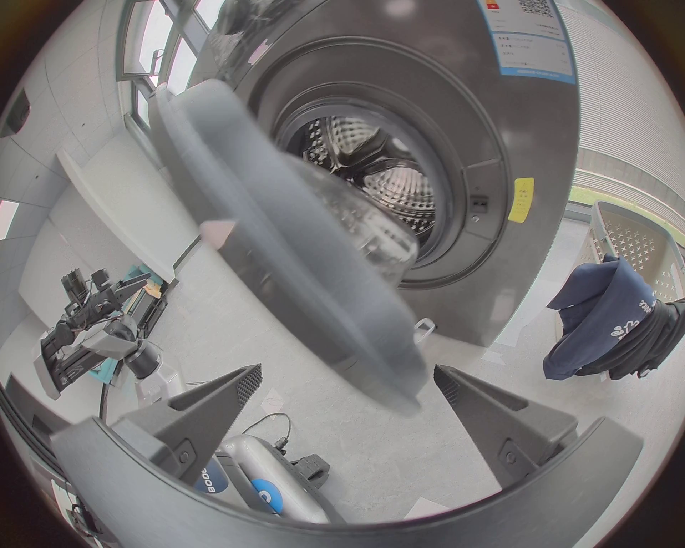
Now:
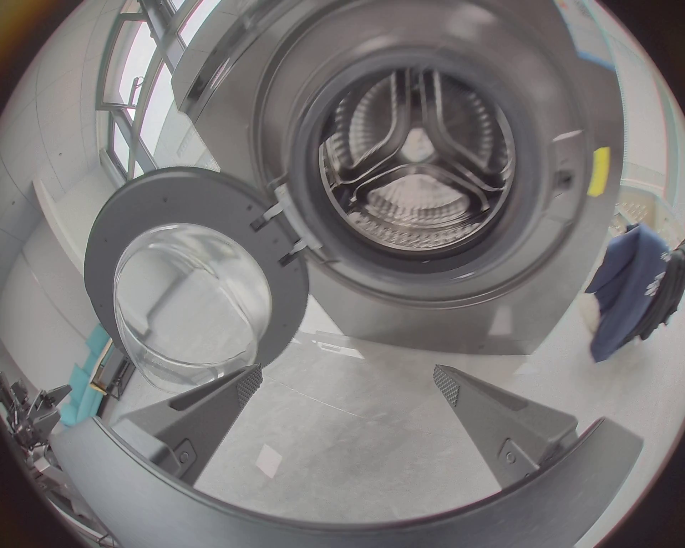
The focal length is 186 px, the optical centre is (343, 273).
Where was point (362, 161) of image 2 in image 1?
[357, 149]
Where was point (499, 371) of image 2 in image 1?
[450, 353]
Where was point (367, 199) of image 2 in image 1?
[364, 182]
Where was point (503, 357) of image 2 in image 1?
[458, 342]
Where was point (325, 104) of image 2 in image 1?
[291, 136]
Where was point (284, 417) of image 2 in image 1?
[277, 355]
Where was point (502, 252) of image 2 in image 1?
[429, 253]
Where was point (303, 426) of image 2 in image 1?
[289, 363]
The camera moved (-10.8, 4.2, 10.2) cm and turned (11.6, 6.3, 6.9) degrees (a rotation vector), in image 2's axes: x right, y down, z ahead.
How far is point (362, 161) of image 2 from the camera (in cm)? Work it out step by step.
Match in image 1: (357, 149)
Lens distortion: too large to triangulate
Depth by eye ~ 46.6 cm
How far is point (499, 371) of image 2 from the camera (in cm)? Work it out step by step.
Match in image 1: (450, 353)
Lens distortion: too large to triangulate
Depth by eye ~ 36.4 cm
